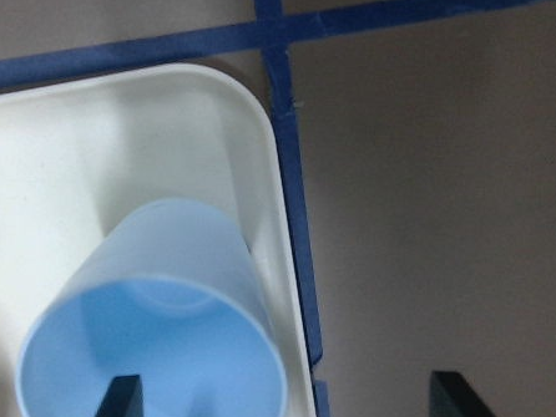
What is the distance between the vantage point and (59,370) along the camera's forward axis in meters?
0.177

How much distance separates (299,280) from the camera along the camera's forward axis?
0.253 metres

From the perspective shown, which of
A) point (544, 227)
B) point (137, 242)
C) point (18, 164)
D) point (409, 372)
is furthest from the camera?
point (409, 372)

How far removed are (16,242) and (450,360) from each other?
7.85 inches

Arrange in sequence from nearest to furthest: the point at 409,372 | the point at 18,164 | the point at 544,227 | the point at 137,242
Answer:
the point at 137,242 < the point at 18,164 < the point at 544,227 < the point at 409,372

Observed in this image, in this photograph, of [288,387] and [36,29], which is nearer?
[36,29]

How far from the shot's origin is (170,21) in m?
0.209

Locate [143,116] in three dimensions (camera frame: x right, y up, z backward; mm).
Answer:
(-51, 35, -217)

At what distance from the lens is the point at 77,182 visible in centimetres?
22.5

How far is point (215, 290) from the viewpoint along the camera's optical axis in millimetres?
167

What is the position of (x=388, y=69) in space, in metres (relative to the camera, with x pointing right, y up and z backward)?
(0.042, 0.054, -0.223)

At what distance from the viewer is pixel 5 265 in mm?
234

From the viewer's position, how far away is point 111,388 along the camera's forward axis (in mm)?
140

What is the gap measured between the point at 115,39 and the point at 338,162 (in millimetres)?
99

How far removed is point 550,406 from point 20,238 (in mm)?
257

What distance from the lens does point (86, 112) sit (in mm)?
215

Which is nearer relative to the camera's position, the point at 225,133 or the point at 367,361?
the point at 225,133

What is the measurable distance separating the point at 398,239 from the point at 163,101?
114mm

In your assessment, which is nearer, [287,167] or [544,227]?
[287,167]

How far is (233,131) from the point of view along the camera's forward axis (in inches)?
8.75

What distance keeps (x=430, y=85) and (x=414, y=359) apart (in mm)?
126

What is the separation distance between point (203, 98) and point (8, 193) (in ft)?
0.286

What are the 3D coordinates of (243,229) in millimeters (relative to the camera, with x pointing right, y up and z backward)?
(-14, -9, -239)
